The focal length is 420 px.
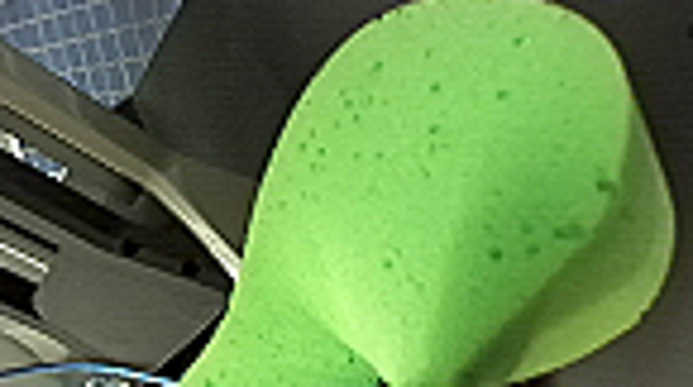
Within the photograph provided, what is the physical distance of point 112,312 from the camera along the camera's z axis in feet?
0.76

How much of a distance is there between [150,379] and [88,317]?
59 millimetres

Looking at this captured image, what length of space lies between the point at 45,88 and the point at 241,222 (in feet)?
0.41

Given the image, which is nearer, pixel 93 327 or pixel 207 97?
pixel 93 327

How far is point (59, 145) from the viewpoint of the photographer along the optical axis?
0.714 feet

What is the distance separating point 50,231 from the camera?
19.7cm

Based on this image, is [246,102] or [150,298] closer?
[150,298]

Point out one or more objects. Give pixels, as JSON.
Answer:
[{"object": "sponge", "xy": [465, 217]}]

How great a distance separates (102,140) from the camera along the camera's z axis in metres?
0.22

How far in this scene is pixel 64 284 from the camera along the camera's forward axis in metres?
0.22

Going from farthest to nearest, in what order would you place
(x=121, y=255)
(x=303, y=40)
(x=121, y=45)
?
(x=121, y=45)
(x=303, y=40)
(x=121, y=255)

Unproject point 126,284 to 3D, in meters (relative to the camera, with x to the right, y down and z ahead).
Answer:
(-0.116, 0.048, 0.217)

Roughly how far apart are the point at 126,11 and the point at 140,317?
69.1cm

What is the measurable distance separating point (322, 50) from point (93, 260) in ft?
0.62

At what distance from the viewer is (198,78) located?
0.40 m

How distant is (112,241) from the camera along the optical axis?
0.672 ft

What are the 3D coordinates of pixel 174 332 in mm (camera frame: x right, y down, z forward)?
(-98, 80, 236)

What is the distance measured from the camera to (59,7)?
31.65 inches
